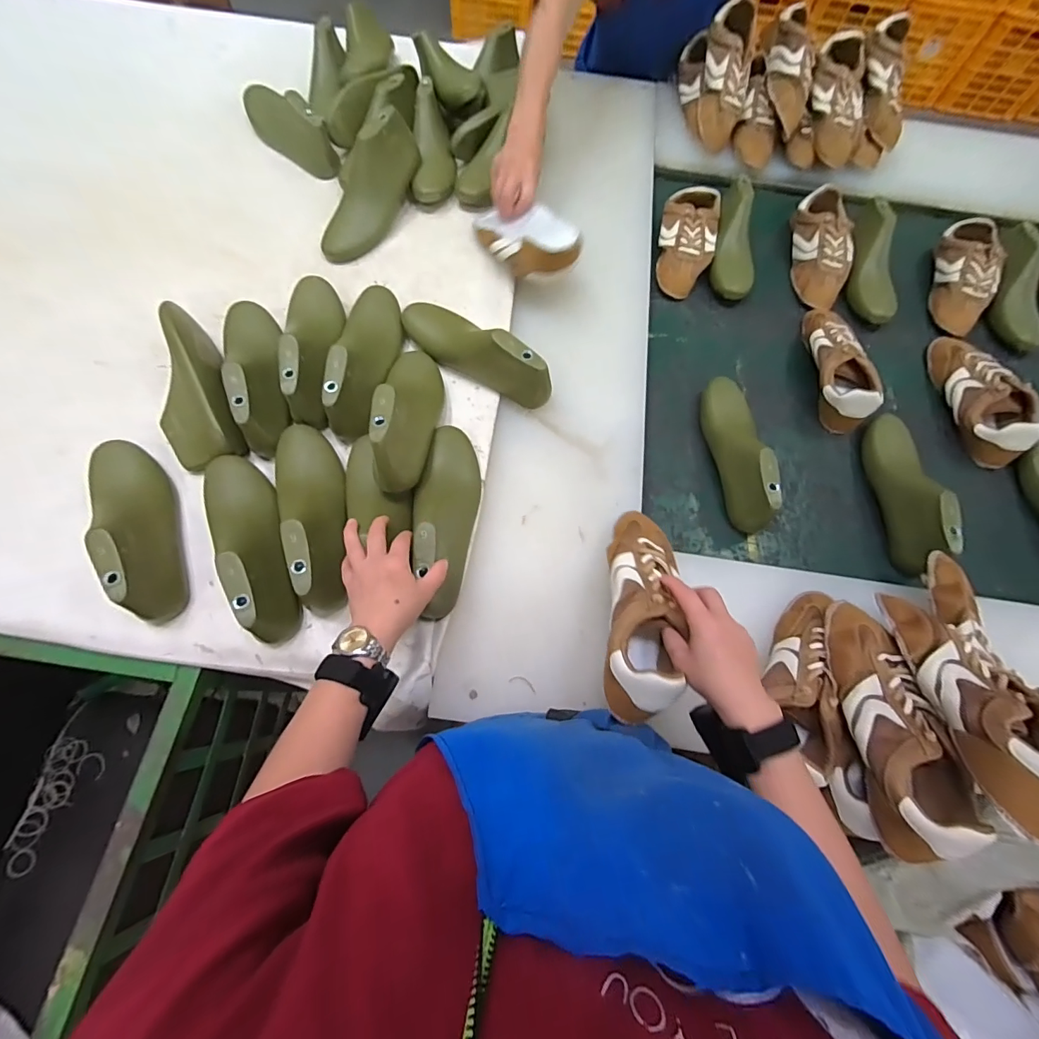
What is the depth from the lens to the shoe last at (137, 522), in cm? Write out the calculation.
Edge pixels: (123, 440), (146, 621)
Real size parallel to the image plane ≈ 21.9 cm
Size in pixels = √((146 − 123)² + (621 − 440)²) = 182 px
Focal length ≈ 460 px
Depth = focal length × real size ÷ size in pixels = 460 × 21.9 ÷ 182 = 55.4 cm
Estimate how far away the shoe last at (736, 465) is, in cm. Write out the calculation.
Edge pixels: (718, 377), (764, 529)
Real size parallel to the image plane ≈ 24.0 cm
Size in pixels = √((764 − 718)² + (529 − 377)²) = 159 px
Depth = focal length × real size ÷ size in pixels = 460 × 24.0 ÷ 159 = 69.4 cm
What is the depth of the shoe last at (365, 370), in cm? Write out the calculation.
Edge pixels: (391, 292), (332, 432)
Real size parallel to the image plane ≈ 22.2 cm
Size in pixels = √((391 − 332)² + (432 − 292)²) = 152 px
Depth = focal length × real size ÷ size in pixels = 460 × 22.2 ÷ 152 = 67.2 cm
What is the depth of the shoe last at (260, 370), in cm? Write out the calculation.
Edge pixels: (245, 301), (263, 458)
Real size parallel to the image plane ≈ 22.4 cm
Size in pixels = √((263 − 245)² + (458 − 301)²) = 158 px
Depth = focal length × real size ÷ size in pixels = 460 × 22.4 ÷ 158 = 65.2 cm
